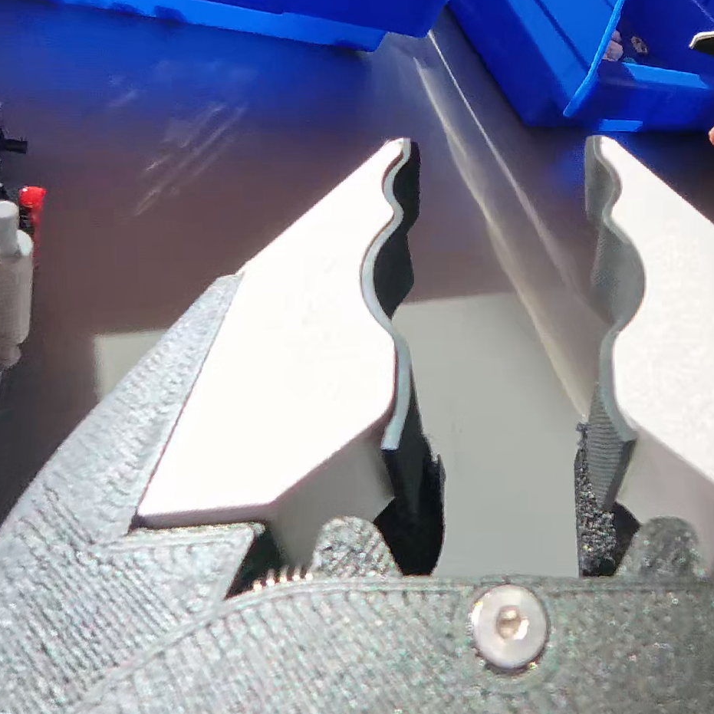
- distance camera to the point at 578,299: 236 mm
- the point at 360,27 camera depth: 246 mm
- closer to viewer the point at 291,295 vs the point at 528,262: The point at 291,295
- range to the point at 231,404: 82 mm
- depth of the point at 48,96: 201 mm
